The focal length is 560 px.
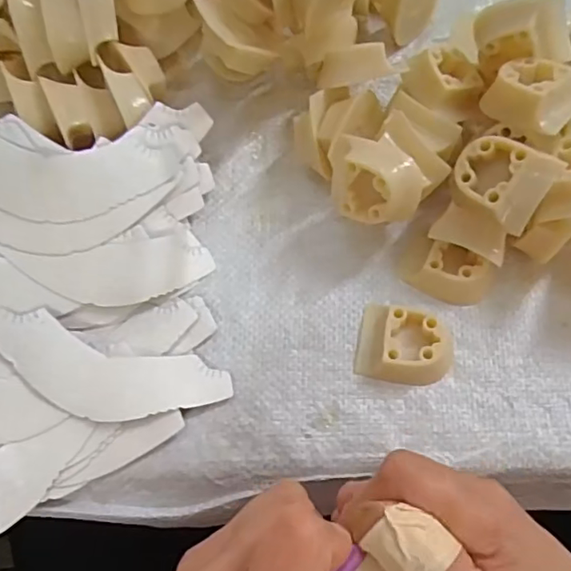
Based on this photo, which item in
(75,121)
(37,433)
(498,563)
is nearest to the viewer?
(498,563)

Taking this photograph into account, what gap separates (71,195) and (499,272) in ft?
0.730

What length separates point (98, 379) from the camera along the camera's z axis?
0.873 ft

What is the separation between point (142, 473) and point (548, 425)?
0.648 ft

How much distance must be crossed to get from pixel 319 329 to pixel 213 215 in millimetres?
87

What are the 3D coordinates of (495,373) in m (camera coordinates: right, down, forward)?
(0.106, 0.045, 0.276)

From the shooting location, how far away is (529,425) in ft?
0.871

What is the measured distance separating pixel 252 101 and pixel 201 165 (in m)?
0.065

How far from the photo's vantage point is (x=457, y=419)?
268 millimetres

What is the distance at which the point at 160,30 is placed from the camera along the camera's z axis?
0.326 meters

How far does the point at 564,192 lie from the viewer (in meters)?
0.253

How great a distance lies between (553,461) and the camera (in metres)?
0.259

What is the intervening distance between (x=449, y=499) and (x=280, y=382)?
0.378 feet

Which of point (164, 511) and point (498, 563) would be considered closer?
point (498, 563)

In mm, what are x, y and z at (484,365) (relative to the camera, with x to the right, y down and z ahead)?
(100, 41, 277)

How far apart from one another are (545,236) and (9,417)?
10.53 inches

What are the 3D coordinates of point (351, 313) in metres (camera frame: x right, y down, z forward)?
(0.034, 0.015, 0.289)

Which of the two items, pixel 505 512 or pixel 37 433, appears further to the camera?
pixel 37 433

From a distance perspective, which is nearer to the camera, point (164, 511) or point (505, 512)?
point (505, 512)

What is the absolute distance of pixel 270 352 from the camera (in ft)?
0.921

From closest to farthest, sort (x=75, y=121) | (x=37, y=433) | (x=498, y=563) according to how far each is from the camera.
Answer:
(x=498, y=563) < (x=37, y=433) < (x=75, y=121)

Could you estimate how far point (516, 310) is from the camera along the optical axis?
28.9 centimetres

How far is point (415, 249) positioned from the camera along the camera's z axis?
302mm
